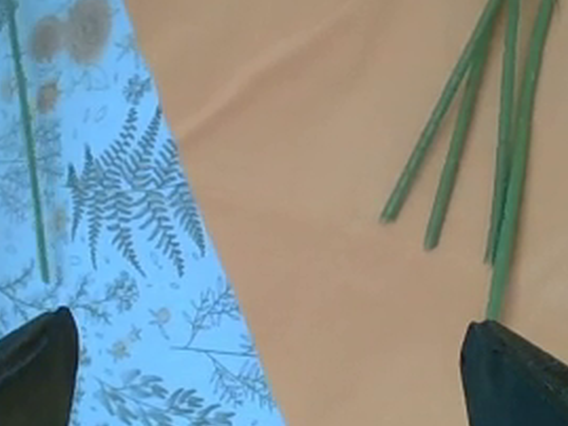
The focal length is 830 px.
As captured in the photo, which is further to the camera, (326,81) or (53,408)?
(326,81)

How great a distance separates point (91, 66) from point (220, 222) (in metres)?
0.15

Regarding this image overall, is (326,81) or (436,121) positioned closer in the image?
(436,121)

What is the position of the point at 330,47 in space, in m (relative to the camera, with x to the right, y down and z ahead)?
(0.022, -0.080, 0.406)

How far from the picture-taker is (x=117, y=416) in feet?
1.61

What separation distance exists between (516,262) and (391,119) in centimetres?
8.8

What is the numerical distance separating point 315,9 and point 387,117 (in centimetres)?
7.0

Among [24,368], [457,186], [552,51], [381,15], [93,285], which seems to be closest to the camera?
[24,368]

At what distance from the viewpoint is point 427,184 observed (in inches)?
14.62

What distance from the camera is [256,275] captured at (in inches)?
16.86

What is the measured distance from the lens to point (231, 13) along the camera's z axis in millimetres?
445

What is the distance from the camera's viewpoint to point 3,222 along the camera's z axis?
564mm

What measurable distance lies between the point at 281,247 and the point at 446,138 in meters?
0.10

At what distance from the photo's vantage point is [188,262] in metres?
0.46

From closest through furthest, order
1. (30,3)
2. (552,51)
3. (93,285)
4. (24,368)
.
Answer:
1. (24,368)
2. (552,51)
3. (93,285)
4. (30,3)

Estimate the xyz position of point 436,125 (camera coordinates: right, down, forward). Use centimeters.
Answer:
(6.7, -3.9, 36.7)

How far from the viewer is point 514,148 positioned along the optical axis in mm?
347

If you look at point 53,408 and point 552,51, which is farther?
point 552,51

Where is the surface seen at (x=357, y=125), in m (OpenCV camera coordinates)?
(0.035, -0.041, 0.394)

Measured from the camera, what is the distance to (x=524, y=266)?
13.52 inches

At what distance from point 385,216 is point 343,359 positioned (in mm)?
72

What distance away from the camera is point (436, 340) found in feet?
1.20

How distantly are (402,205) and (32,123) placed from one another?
0.930ft
